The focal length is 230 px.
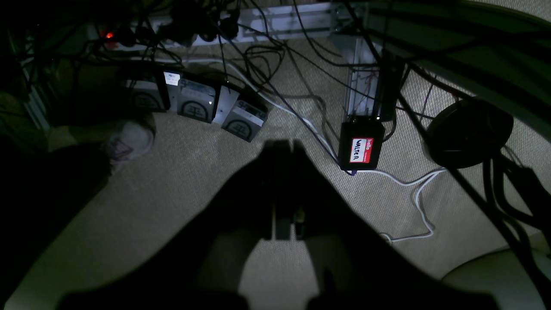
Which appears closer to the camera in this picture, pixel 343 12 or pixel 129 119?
pixel 343 12

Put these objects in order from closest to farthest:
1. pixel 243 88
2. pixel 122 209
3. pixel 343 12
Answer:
1. pixel 343 12
2. pixel 243 88
3. pixel 122 209

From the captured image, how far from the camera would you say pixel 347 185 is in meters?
0.84

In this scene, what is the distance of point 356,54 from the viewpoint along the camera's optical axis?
0.48 m

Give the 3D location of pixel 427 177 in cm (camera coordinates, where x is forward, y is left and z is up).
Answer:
(78.6, -49.6, -6.8)

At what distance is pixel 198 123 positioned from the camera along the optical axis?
0.68 meters

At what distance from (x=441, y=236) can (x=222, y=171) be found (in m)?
0.90

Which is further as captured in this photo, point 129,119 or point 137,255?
point 137,255

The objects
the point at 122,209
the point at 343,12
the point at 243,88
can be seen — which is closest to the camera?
the point at 343,12

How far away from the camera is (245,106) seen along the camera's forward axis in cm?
59.0

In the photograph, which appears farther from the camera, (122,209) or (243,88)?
(122,209)

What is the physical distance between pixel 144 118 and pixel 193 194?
0.989ft

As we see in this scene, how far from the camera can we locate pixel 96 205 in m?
0.90

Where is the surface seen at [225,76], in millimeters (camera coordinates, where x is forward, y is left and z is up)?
(592, 138, 205)

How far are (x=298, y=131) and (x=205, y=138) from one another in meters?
0.28

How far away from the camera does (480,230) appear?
0.91 meters

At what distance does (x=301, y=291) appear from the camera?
41.84 inches

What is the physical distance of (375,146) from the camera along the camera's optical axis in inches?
23.07

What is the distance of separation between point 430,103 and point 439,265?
30.99 inches

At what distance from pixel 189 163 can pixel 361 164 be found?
0.53 m

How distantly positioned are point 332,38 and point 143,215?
0.90 metres

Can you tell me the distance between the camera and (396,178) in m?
0.80

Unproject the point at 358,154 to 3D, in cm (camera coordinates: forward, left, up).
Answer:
(60.0, -20.0, 0.8)
